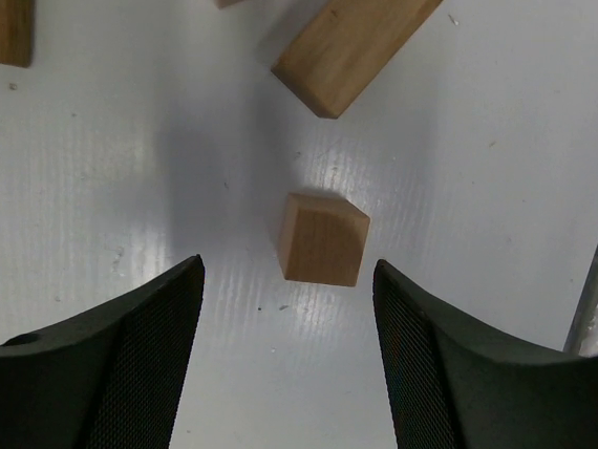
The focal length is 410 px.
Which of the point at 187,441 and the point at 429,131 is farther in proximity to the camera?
the point at 187,441

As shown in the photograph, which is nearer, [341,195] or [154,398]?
[154,398]

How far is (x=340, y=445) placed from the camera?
0.223m

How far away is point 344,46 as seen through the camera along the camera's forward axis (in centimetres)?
14.1

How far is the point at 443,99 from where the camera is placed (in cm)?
18.2

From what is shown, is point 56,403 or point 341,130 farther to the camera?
point 341,130

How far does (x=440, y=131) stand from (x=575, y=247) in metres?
0.102

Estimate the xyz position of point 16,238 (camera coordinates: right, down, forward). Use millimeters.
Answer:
(-117, 6, 169)

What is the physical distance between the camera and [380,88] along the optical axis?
0.577 feet

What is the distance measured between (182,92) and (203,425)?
6.27 inches

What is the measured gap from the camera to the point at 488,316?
0.216 meters

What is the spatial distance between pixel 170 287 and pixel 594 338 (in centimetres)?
23.6

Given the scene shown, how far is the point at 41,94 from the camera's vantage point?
0.157 metres

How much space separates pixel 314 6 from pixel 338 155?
0.061 meters

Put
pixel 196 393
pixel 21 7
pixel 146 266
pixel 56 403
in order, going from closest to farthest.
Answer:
pixel 56 403
pixel 21 7
pixel 146 266
pixel 196 393

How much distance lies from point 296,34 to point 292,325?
13.1 centimetres

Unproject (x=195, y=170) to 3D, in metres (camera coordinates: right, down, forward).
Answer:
(-0.043, -0.023, 0.173)

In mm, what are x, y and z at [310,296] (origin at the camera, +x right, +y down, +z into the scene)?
(5, 34, 197)

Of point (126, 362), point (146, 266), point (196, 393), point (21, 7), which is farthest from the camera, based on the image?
point (196, 393)

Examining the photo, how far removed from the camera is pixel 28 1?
14.5 centimetres

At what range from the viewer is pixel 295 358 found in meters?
0.204

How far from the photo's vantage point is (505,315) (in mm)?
218

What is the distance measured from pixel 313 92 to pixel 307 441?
7.01 inches
